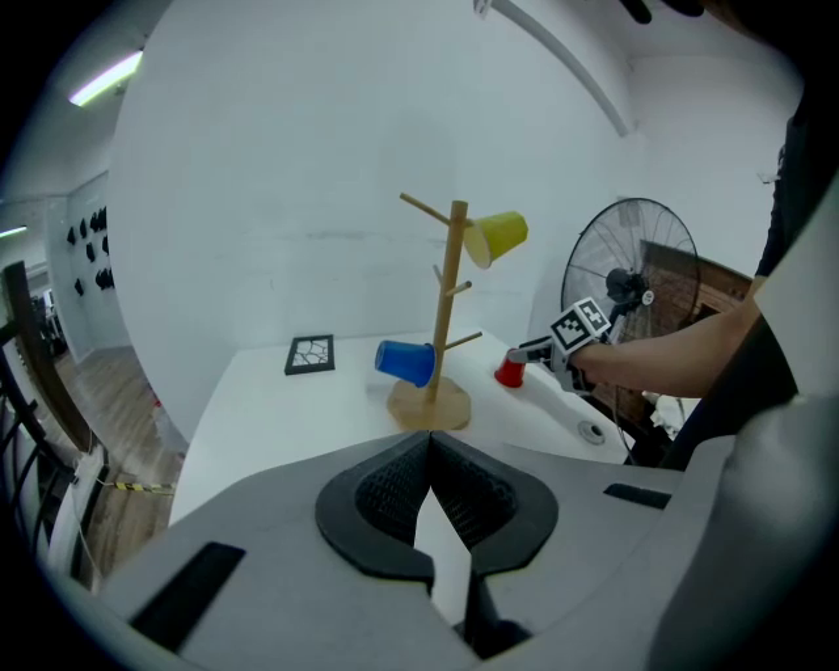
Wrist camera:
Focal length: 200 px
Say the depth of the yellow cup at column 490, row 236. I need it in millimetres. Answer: 226 mm
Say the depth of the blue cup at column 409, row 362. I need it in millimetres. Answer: 286 mm
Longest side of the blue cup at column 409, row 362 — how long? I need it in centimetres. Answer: 8.7 cm
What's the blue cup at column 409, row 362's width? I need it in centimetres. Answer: 5.3 cm
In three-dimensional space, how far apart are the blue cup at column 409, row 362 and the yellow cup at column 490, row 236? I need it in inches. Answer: 8.0 in
